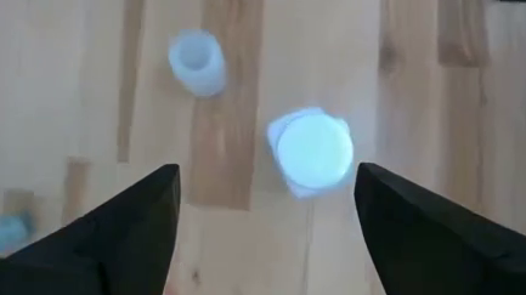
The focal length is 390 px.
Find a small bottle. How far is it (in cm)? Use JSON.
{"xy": [197, 62], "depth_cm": 23.3}
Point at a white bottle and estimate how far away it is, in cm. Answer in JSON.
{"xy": [307, 135], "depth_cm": 20.2}
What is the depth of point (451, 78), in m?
0.290
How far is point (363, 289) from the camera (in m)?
0.272
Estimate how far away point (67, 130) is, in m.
0.290
